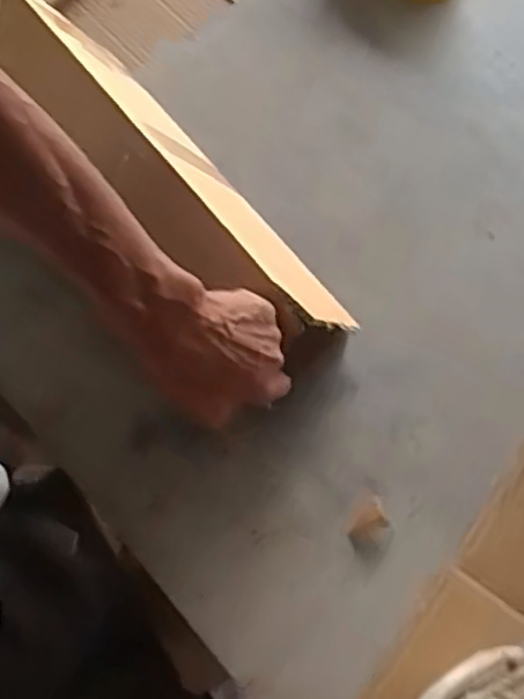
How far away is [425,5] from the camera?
919mm

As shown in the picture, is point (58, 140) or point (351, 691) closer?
point (58, 140)

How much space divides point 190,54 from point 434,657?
701mm

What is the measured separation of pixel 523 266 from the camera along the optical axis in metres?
0.80

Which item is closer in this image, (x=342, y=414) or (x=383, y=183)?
(x=342, y=414)

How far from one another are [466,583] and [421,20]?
26.05 inches

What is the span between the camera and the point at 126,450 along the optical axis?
725mm

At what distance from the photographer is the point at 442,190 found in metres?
0.84

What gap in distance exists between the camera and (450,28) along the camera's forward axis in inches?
35.85

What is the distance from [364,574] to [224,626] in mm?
133

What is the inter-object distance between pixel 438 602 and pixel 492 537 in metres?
0.08

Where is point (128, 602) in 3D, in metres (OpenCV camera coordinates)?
(-0.200, 0.381, 1.140)

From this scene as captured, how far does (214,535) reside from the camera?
69.7 cm

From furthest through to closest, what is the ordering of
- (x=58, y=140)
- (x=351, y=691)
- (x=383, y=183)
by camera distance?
(x=383, y=183), (x=351, y=691), (x=58, y=140)

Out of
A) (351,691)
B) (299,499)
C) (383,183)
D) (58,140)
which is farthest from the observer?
(383,183)

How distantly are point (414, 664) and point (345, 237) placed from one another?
1.449ft

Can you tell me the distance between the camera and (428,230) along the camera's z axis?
82.9 centimetres

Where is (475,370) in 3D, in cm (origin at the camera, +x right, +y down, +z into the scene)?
(21.8, 2.2, 75.8)

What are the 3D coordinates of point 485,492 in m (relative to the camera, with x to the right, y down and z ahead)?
(0.209, 0.134, 0.694)

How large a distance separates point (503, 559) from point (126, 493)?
35.3 cm

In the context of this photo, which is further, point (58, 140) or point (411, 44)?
point (411, 44)

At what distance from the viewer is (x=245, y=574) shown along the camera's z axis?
0.68 metres

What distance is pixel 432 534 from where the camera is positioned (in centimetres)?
68.5
